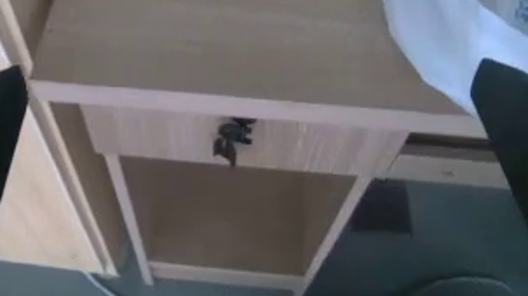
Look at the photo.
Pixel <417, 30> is 5.3cm above the tabletop.
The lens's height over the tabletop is 38.3cm.
